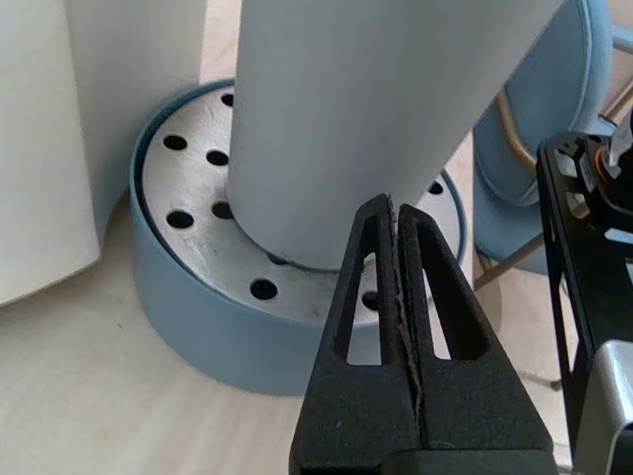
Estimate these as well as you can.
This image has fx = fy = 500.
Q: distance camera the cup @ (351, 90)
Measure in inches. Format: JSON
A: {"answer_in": 4.1}
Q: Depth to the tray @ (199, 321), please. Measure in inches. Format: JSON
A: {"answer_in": 6.2}
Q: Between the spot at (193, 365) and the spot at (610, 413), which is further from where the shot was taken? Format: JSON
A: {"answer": "spot at (610, 413)"}
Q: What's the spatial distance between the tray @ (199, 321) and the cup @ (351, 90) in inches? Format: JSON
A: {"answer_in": 3.5}
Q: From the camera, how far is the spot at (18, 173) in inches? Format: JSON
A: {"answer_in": 5.5}
